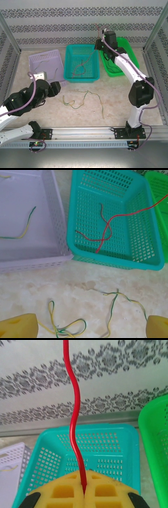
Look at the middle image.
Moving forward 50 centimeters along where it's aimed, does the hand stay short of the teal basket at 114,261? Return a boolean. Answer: False
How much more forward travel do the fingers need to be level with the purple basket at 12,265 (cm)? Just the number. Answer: 18.7
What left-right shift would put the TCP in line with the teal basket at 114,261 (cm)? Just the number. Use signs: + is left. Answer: -5.0
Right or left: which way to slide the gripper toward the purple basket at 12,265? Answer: left
